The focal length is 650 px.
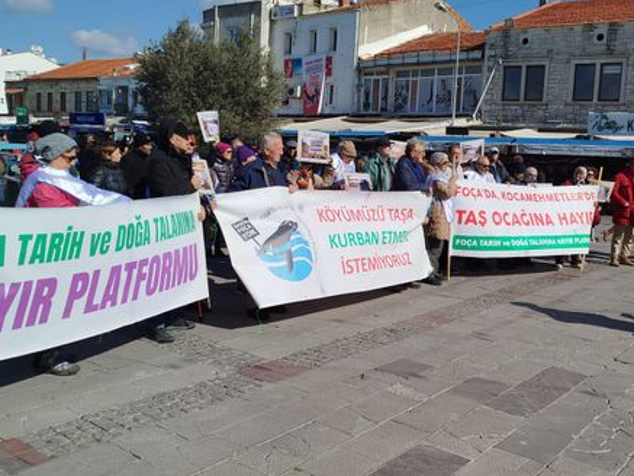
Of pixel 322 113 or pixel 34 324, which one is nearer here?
pixel 34 324

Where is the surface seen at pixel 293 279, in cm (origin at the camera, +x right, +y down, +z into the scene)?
(-22, 40, 639)

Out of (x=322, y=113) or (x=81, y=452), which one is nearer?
(x=81, y=452)

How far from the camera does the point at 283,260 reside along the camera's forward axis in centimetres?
633

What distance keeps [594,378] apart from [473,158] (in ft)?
19.6

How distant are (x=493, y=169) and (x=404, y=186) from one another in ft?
11.6

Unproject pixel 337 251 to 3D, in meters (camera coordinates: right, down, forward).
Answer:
(0.22, 0.15, 6.88)

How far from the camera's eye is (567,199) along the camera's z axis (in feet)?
32.6

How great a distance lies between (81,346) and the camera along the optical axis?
5563 mm

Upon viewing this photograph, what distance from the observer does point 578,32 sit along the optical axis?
26487 millimetres

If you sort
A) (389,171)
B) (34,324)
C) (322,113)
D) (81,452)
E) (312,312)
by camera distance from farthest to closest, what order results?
1. (322,113)
2. (389,171)
3. (312,312)
4. (34,324)
5. (81,452)

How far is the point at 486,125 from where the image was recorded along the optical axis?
28774 mm

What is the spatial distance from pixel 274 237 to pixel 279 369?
5.33 feet

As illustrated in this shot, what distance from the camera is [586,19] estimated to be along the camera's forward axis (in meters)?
27.8

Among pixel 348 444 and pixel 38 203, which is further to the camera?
pixel 38 203

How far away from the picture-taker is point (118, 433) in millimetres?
3861

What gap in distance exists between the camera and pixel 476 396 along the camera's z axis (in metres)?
4.47

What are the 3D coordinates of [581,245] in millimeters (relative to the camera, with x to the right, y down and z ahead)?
(4234, 130, 10128)

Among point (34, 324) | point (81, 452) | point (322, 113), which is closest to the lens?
point (81, 452)

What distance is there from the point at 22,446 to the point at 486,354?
11.6 ft

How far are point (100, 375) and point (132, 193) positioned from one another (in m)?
2.16

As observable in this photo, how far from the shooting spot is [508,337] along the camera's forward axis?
19.9 ft

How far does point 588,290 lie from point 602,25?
21.3 metres
